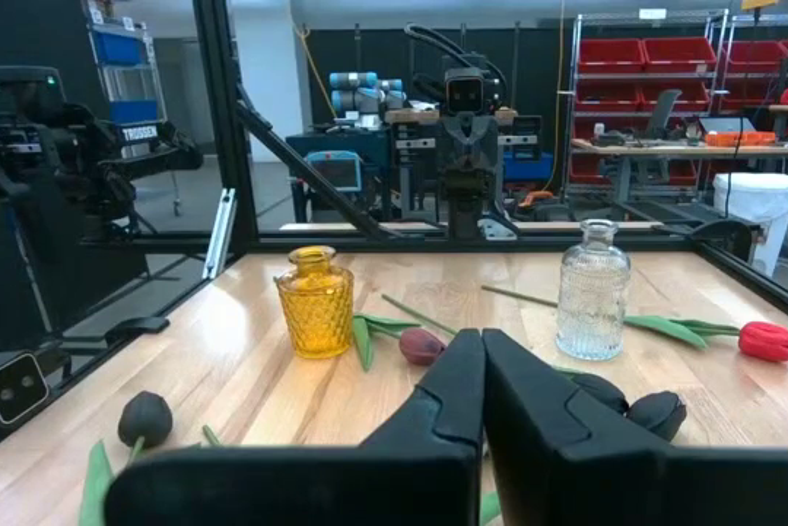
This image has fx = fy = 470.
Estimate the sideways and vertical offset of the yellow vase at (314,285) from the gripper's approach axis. 0.126 meters to the left, then 0.115 meters down.
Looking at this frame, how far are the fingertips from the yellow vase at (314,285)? 0.351 meters.
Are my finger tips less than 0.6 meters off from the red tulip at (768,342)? Yes.
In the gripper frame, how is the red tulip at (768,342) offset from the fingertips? 0.293 meters to the right, then 0.163 meters down, then 0.284 meters forward.
